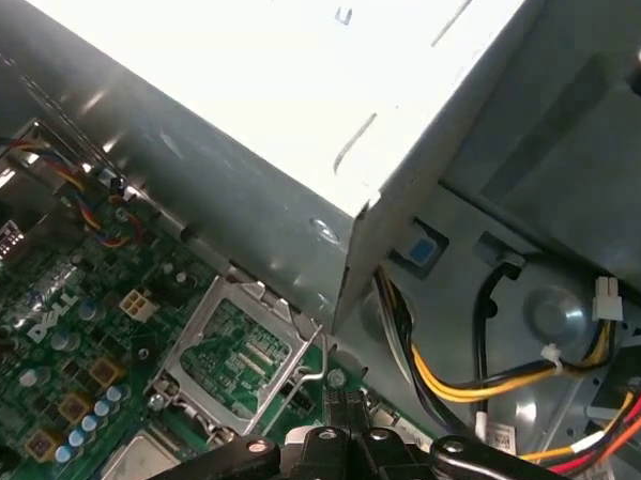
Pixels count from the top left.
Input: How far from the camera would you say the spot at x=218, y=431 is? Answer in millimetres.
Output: 175 mm
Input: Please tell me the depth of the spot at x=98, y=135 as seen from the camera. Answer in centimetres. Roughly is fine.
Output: 15 cm
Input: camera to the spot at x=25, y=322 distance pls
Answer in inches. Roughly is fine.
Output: 8 in
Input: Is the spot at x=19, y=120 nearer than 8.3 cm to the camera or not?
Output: No
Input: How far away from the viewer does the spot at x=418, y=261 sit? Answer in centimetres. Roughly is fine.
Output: 21 cm
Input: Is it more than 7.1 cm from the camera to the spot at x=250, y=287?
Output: Yes
